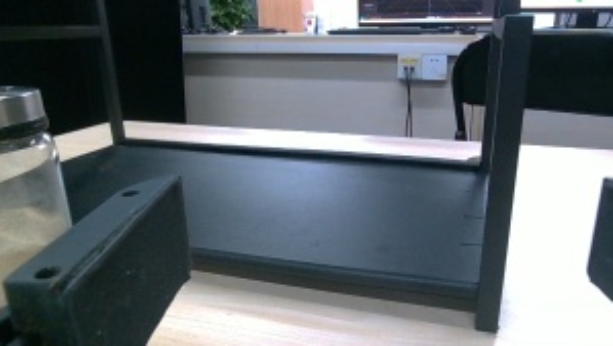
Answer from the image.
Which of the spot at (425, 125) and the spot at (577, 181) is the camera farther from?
The spot at (425, 125) is the more distant one.
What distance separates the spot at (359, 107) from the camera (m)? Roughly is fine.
Somewhere near 1.9 metres.
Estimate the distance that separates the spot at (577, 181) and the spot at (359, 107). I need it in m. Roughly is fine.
Estimated: 1.4 metres.
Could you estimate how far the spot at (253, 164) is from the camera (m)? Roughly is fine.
Depth: 0.5 metres.
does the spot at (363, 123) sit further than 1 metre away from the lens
Yes
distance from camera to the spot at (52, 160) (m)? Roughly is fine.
About 0.3 metres from the camera.
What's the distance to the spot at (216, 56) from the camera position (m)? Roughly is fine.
Close to 2.0 metres.
